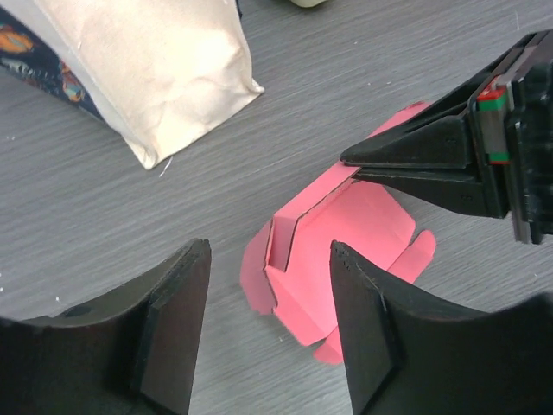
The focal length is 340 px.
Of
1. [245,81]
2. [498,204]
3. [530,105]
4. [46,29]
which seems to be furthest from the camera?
[245,81]

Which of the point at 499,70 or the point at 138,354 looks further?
the point at 499,70

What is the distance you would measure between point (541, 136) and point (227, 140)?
0.28 meters

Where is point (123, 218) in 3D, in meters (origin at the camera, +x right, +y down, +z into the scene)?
(-0.151, 0.009, 0.331)

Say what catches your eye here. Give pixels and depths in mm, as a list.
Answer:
- paper box [354, 220]: 306 mm

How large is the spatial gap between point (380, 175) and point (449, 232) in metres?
0.18

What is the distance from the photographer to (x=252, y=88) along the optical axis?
0.35 metres

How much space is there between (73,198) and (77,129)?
80 millimetres

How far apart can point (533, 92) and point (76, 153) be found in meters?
0.38

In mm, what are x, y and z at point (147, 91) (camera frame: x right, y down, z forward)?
(-117, -106, 304)

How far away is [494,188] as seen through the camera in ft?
0.47

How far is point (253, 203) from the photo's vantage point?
0.33 m

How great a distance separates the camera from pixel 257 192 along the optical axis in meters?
0.34

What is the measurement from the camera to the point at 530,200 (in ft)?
0.46

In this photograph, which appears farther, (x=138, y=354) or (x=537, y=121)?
(x=537, y=121)

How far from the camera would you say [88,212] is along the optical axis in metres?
0.33

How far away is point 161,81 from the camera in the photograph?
0.30 metres

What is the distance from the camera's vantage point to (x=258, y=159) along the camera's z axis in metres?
0.35
